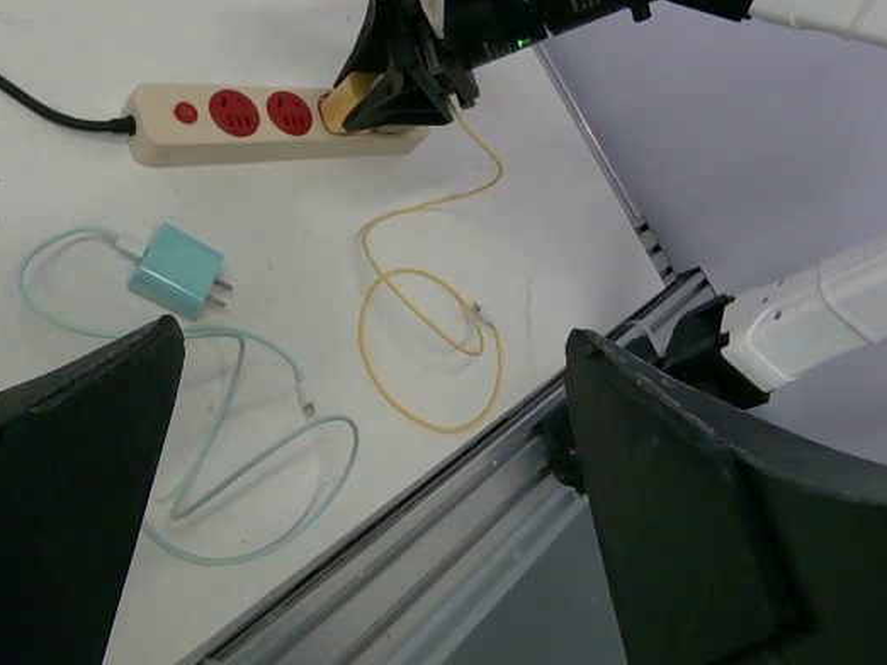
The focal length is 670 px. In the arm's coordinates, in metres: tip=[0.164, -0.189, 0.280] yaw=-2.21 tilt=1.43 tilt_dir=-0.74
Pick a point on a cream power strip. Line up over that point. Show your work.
Cream power strip: pixel (191, 125)
Where the gripper would land: (81, 501)
Error right in the image ≈ 0.005 m
Error up in the image ≈ 0.230 m
Image right, in the arm's axes = (cos(yaw), sin(yaw)) = (cos(-2.21), sin(-2.21)) = (-0.597, -0.803)
Image up, in the arm's axes = (-sin(yaw), cos(yaw)) = (0.803, -0.597)
Move = error right × image right + error up × image up = 0.005 × (-0.597, -0.803) + 0.230 × (0.803, -0.597) = (0.182, -0.141) m
Goal = tip + move = (0.164, -0.189) + (0.182, -0.141) = (0.346, -0.330) m
Length of the move = √(0.182² + (-0.141)²) = 0.230 m
Lined up to begin with (within 0.02 m)? 0.230 ≥ 0.02, so no
